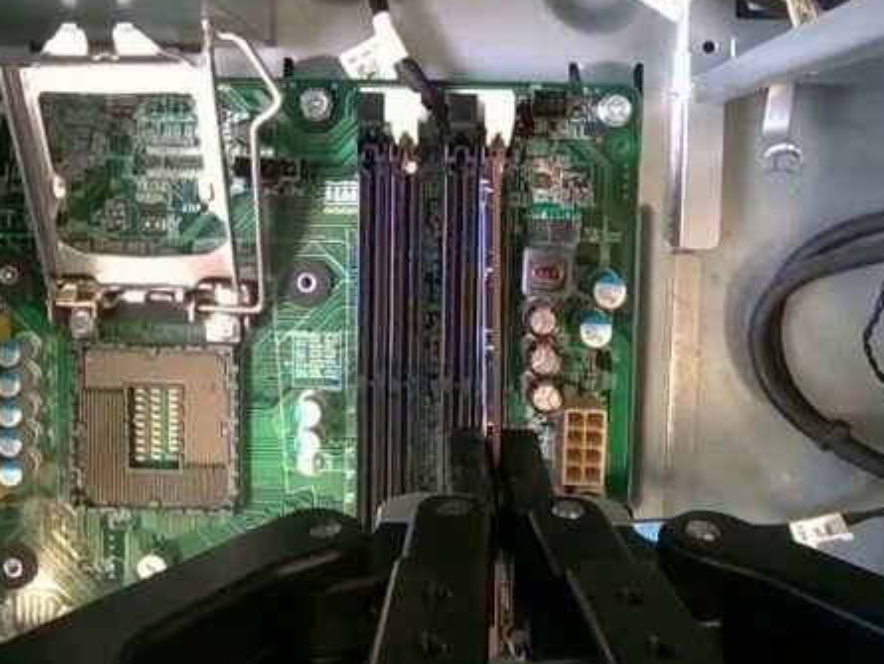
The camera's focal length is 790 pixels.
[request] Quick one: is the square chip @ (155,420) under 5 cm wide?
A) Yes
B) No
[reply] A
